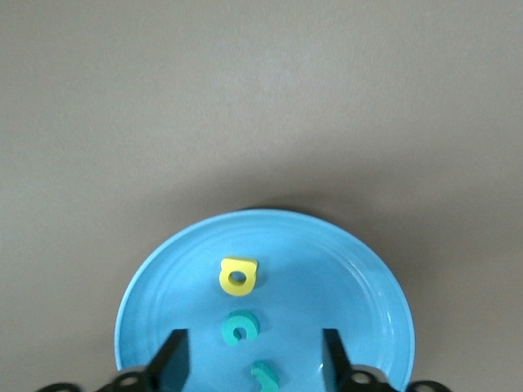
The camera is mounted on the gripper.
### Sideways, where's the blue plate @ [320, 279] compared to the fingertips in centimeters? Positive means right.
4.0

### Would the gripper still be short of the blue plate after advancing 10 cm in the direction it points? Answer yes or no.
No

### As viewed from the wrist camera, by how much is the blue plate above or below the gripper's line in centimeters? Positive means down.
-1.3

